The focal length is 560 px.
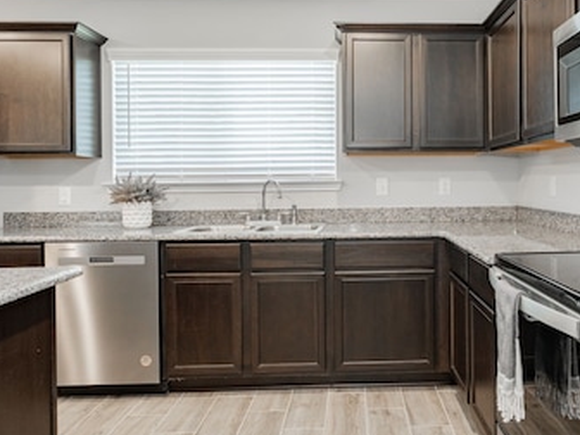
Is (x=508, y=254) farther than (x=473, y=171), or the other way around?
(x=473, y=171)

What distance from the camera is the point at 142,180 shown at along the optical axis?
3.89 meters

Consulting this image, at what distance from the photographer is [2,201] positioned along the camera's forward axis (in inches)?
159

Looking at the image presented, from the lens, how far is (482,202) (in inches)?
146

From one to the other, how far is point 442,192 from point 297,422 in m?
1.76

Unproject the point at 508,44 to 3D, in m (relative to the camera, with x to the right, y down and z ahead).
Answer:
(1.17, -0.93, 2.81)

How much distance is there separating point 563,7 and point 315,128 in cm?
203

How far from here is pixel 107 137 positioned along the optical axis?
13.0 feet

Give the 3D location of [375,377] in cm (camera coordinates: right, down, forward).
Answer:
(50, 92, 325)

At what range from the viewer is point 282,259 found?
3265 mm

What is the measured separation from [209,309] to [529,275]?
210 cm

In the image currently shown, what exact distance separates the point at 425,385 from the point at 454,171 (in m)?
1.41

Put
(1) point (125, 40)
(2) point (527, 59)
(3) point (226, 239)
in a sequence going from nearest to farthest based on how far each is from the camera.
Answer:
(2) point (527, 59) → (3) point (226, 239) → (1) point (125, 40)

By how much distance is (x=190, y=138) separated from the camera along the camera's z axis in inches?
154

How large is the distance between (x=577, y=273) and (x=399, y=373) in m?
1.85

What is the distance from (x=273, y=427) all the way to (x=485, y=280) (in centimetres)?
131

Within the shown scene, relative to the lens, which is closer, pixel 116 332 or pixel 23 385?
pixel 23 385

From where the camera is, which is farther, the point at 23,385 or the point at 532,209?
the point at 532,209

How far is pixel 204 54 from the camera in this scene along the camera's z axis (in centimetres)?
384

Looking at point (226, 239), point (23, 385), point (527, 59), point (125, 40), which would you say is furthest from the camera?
point (125, 40)

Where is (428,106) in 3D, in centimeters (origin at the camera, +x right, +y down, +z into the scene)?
(87, -70, 338)

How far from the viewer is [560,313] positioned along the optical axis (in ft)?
4.36

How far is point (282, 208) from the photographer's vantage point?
12.6ft
